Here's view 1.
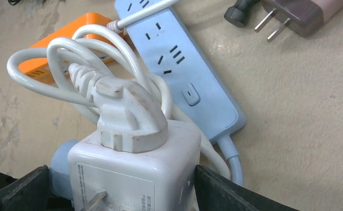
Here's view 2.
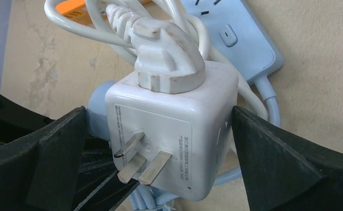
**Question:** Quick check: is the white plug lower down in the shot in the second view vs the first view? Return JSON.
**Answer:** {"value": "no"}

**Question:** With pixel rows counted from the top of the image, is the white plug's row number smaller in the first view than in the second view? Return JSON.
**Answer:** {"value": "no"}

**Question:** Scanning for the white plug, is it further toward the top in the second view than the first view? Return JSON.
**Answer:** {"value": "yes"}

